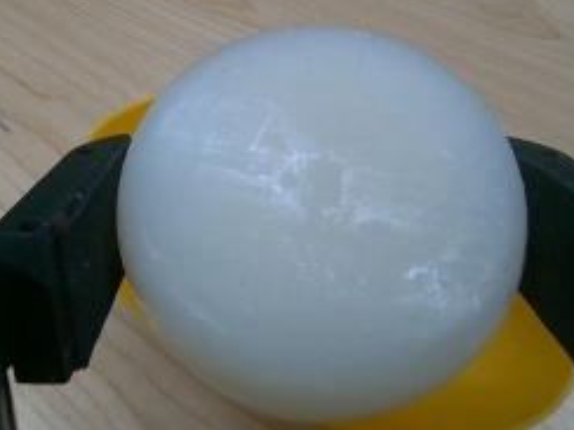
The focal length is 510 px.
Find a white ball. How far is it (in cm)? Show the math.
Location: (321, 191)
Endpoints: (132, 286), (513, 159)
Size in the image = sqrt((513 - 132)**2 + (286 - 159)**2) = 402 px
True size ~ 6.4 cm
Depth = focal length * true size / size in the image = 510 * 6.4 / 402 = 8.1 cm
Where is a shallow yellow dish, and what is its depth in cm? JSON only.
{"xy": [511, 386], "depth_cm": 9.9}
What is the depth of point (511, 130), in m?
0.202
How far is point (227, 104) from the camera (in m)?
0.081
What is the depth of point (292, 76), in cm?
8.3
